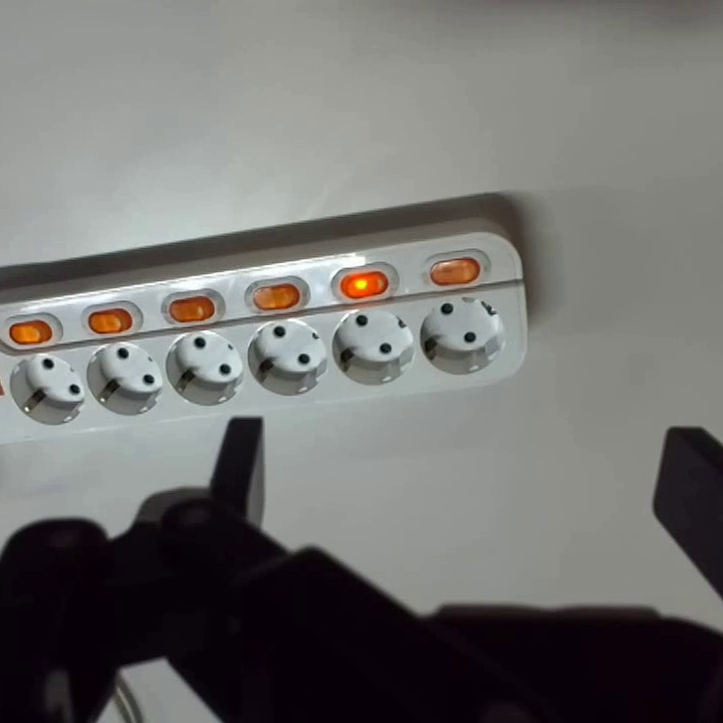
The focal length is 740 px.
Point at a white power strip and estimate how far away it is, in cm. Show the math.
Location: (242, 322)
Edges: (201, 260), (221, 414)
Span in pixels = √((221 − 201)² + (414 − 260)²) = 155 px
Actual span ≈ 7.8 cm
Depth = focal length × actual span ÷ span in pixels = 740 × 7.8 ÷ 155 = 37.2 cm
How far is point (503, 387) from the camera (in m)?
0.395
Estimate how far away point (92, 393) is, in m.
0.373
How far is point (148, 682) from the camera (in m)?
0.510
